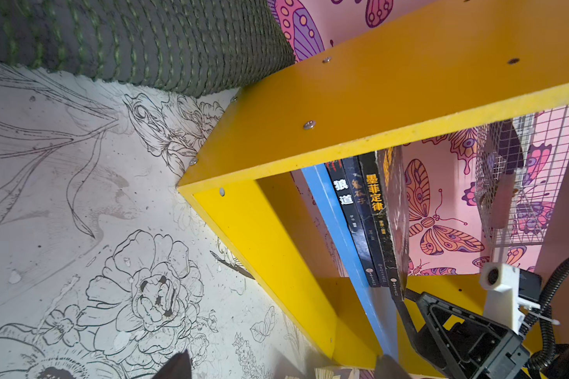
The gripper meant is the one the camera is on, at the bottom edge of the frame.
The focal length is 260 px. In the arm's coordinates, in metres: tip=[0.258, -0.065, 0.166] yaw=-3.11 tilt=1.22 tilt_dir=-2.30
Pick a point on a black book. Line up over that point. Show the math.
Black book: pixel (352, 168)
Spot straight below the gripper: (54, 341)
Offset right in the picture ≈ 0.113 m
Offset up in the picture ≈ 0.122 m
Picture right, in the arm's axes = (cos(yaw), sin(yaw)) = (cos(-3.11), sin(-3.11)) = (-1.000, -0.032)
Picture up, in the arm's axes = (-sin(yaw), cos(yaw)) = (0.032, -1.000)
Move = offset right × picture right + offset up × picture up = 0.113 × (-1.000, -0.032) + 0.122 × (0.032, -1.000) = (-0.109, -0.126) m
New position = tip + move = (0.258, -0.065) + (-0.109, -0.126) = (0.149, -0.191) m
Length of the move = √((-0.109)² + (-0.126)²) = 0.167 m
Lined up already (within 0.02 m)? 0.167 ≥ 0.02, so no
